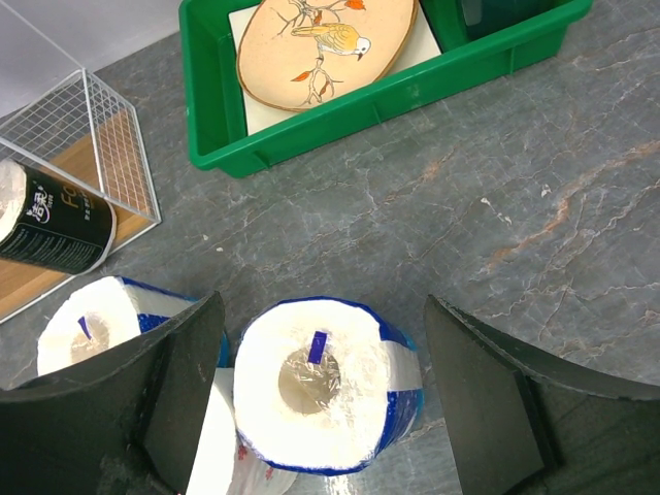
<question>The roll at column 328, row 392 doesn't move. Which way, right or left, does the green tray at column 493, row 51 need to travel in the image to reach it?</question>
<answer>left</answer>
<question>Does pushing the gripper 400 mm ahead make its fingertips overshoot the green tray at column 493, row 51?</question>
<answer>yep</answer>
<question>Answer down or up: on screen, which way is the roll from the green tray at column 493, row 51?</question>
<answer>down</answer>
